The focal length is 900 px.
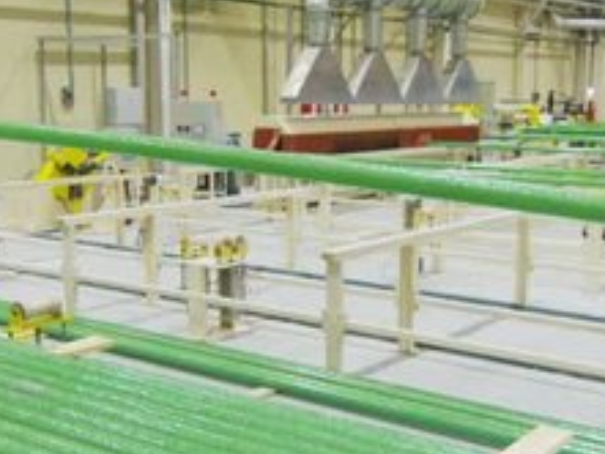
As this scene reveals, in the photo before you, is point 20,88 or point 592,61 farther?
point 592,61

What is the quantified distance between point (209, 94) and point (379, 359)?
774 centimetres

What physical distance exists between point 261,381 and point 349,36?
41.5ft

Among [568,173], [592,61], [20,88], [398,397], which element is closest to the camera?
[398,397]

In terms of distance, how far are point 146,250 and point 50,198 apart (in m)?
3.08

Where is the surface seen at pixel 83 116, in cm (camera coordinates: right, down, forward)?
(-245, -124, 1021)

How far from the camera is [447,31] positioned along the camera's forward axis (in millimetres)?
11610

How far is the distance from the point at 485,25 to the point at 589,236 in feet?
39.7

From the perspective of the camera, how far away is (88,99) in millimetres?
10292

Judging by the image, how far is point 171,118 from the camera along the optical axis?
9991 mm

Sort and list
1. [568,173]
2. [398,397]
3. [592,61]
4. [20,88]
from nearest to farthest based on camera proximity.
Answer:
1. [398,397]
2. [568,173]
3. [20,88]
4. [592,61]

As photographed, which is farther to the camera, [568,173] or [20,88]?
[20,88]

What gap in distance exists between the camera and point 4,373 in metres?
2.19

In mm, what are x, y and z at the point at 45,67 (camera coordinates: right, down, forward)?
(-2716, -1693, 9669)

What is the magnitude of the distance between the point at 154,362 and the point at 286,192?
11.4 feet

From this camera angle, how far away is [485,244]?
7.07 metres

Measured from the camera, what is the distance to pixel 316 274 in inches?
258

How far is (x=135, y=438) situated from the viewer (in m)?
1.76

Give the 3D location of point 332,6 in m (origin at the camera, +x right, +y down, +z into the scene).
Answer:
(0.32, -2.23, 9.12)

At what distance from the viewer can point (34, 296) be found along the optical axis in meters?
5.95

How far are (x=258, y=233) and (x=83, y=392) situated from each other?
6422 mm

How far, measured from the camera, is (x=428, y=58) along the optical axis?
1046 centimetres
